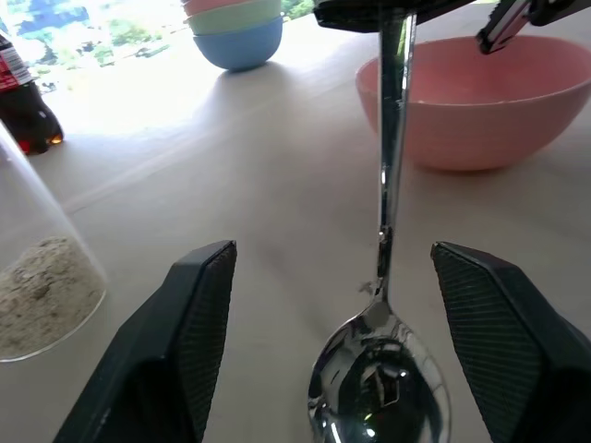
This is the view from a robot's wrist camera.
Measured from the camera, the oatmeal at pixel (42, 281) is 16.1 cm away.
The z-distance from the camera to the spot at pixel (242, 141) is 33.0 cm.
Of the spot at pixel (220, 254) and the spot at pixel (131, 211), the shallower in depth is the spot at pixel (220, 254).
The distance from the camera to the spot at pixel (445, 271) is 9.7 cm.
The depth of the spot at pixel (481, 396) is 7.7 cm.
The 3D distance between the oatmeal at pixel (42, 281) and the spot at pixel (445, 271) comes to 16.7 cm.
The camera sees the spot at pixel (27, 287) at a depth of 15.7 cm.
